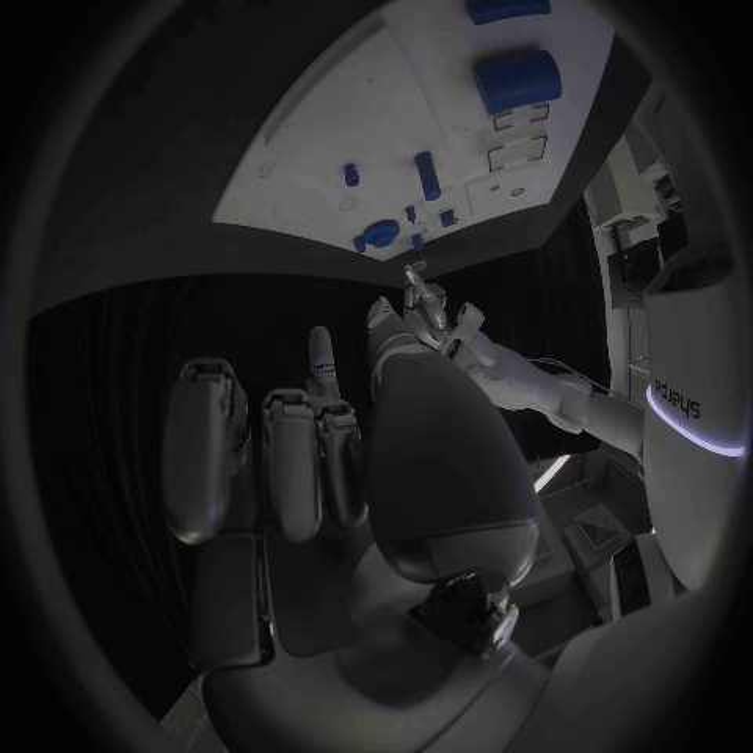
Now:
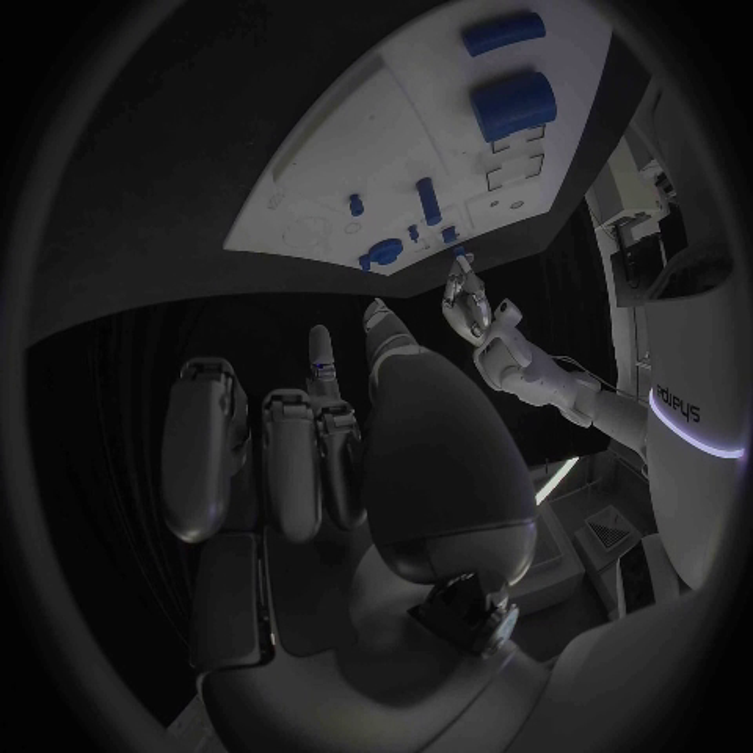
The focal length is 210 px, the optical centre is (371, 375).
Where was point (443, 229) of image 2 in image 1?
[441, 213]
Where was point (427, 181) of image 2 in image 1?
[427, 155]
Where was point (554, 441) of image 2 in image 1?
[546, 438]
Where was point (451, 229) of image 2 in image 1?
[449, 213]
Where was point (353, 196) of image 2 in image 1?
[349, 166]
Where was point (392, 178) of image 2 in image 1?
[391, 149]
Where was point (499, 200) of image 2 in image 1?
[500, 184]
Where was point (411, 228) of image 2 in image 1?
[409, 209]
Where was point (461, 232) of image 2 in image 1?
[460, 218]
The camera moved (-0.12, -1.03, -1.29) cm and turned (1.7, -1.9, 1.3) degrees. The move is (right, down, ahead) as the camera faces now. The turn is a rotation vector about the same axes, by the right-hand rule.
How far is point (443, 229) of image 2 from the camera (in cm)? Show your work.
Same point in image 1: (441, 213)
Lens distortion: too large to triangulate
Depth by eye ≈ 30.4 cm
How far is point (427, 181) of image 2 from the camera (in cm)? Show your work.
Same point in image 1: (427, 155)
Lens distortion: too large to triangulate
Depth by eye ≈ 17.0 cm
